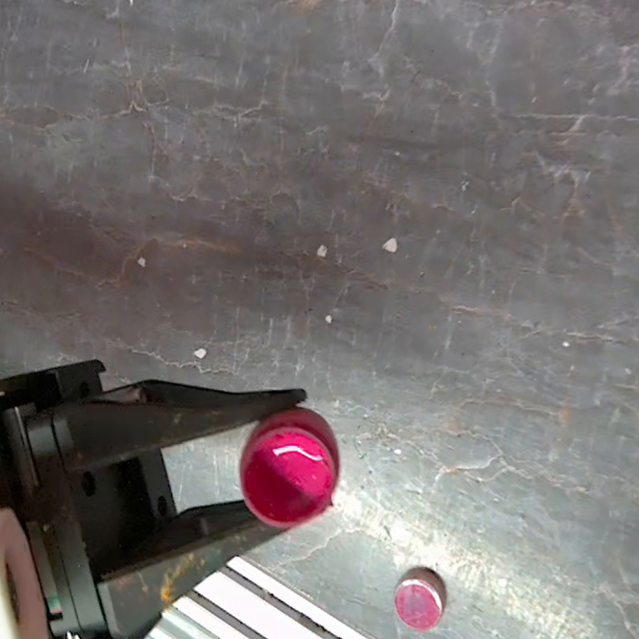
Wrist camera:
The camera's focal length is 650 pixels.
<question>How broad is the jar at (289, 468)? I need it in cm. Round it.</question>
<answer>3 cm</answer>
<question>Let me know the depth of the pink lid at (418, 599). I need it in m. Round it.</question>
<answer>0.42 m</answer>
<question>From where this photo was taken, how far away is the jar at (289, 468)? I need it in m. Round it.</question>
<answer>0.20 m</answer>
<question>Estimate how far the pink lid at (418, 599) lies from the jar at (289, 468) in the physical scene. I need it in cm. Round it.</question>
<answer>26 cm</answer>
